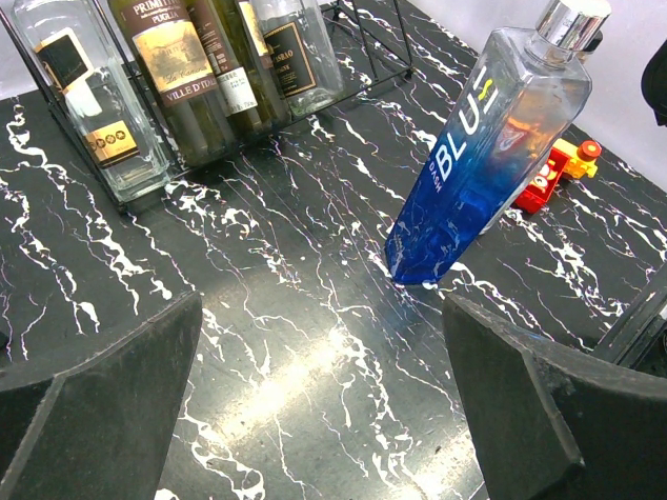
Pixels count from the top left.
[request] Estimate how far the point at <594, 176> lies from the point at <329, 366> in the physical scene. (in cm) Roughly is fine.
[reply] 52 cm
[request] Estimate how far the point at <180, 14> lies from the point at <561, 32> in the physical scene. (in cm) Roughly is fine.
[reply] 37 cm
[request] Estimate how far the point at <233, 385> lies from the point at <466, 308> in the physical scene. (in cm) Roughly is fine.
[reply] 32 cm
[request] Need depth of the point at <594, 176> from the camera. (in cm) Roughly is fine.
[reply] 64 cm
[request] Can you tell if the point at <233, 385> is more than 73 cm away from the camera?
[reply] no
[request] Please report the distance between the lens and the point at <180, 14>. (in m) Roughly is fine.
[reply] 0.43 m
